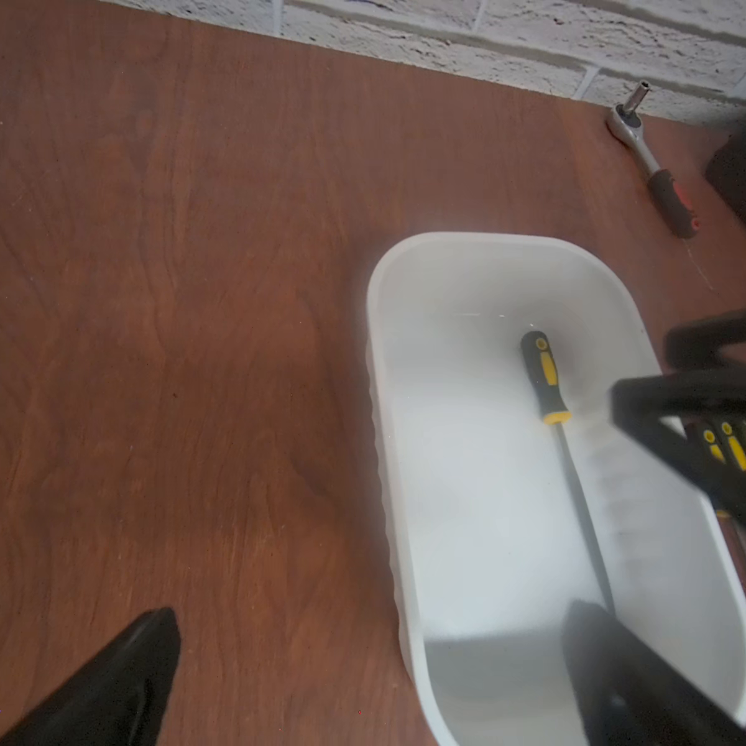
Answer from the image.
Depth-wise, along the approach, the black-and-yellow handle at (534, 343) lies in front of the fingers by 21 centimetres.
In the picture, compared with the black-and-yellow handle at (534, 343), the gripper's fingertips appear lower.
